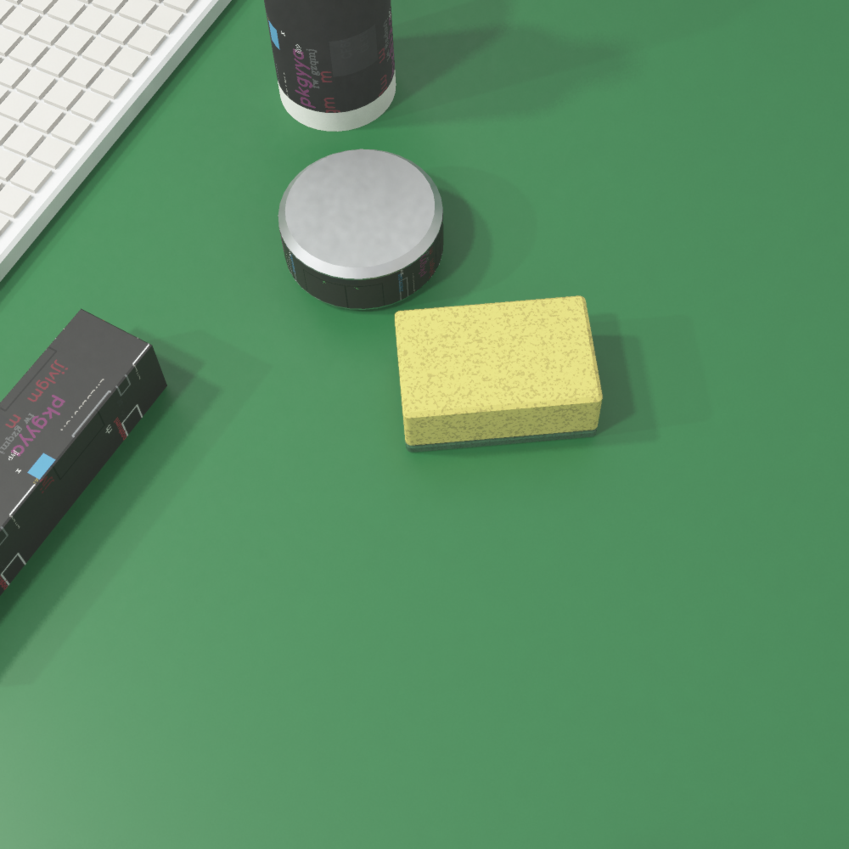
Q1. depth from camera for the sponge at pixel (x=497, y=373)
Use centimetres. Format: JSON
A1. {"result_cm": 62.8}

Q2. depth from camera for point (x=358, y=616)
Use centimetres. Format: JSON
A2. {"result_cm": 60.7}

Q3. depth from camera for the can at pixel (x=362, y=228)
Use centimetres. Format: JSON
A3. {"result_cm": 67.5}

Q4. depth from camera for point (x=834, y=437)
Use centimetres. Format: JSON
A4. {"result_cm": 64.7}

